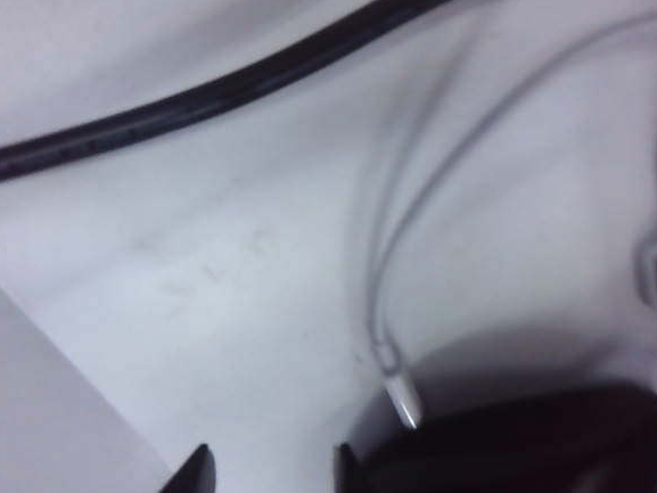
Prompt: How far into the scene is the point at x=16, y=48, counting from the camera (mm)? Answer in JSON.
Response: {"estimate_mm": 102}

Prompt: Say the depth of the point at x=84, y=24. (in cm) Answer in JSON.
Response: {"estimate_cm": 10.3}

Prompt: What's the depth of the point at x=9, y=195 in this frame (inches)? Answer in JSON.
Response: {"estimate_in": 4.4}

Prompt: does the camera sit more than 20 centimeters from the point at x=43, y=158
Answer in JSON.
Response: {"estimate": false}

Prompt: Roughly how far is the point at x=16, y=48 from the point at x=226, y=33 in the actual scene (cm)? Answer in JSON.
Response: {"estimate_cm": 4.1}

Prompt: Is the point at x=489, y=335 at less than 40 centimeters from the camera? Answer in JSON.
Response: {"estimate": true}

